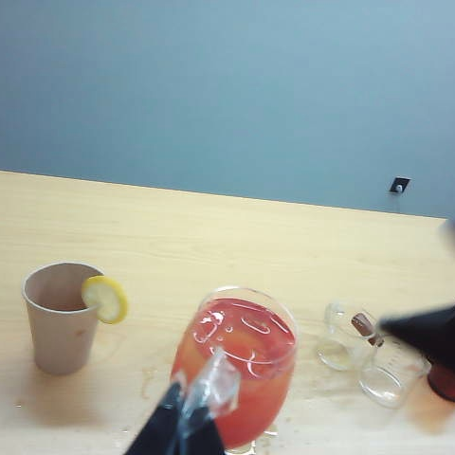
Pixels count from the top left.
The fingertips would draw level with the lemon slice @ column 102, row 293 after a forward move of 25 cm.
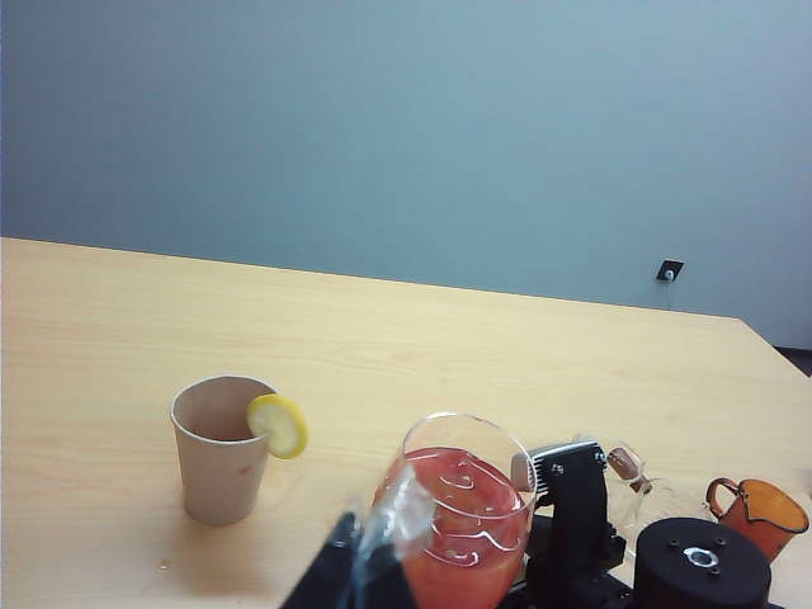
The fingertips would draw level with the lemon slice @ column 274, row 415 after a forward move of 24 cm.
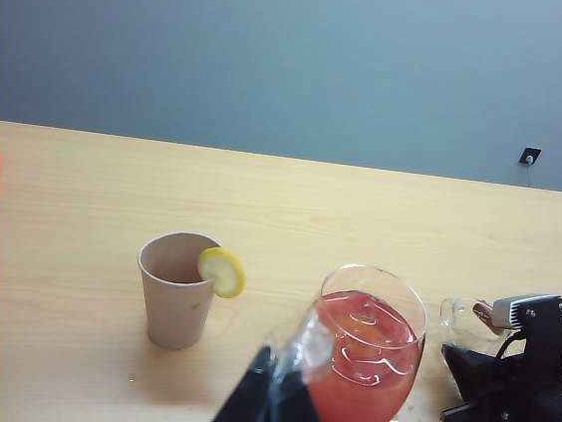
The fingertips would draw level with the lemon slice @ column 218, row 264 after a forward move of 25 cm.
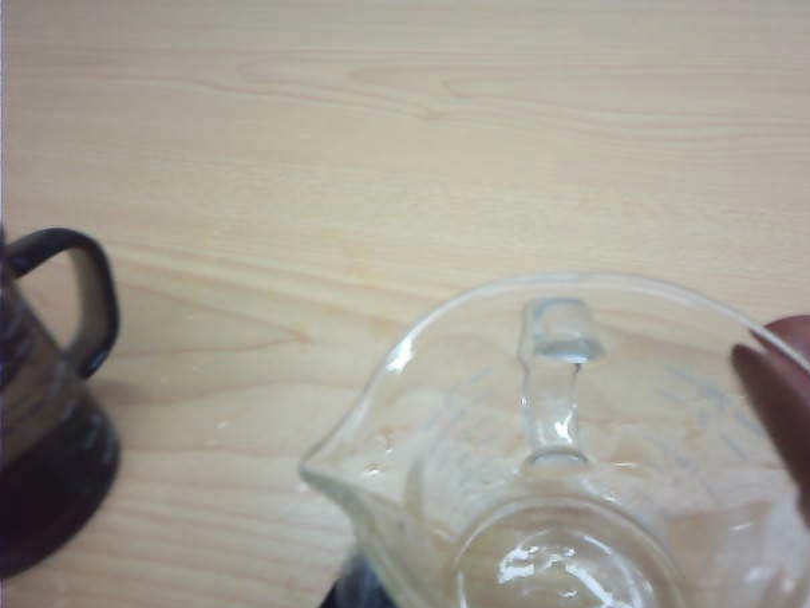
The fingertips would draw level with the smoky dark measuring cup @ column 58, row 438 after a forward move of 3 cm.
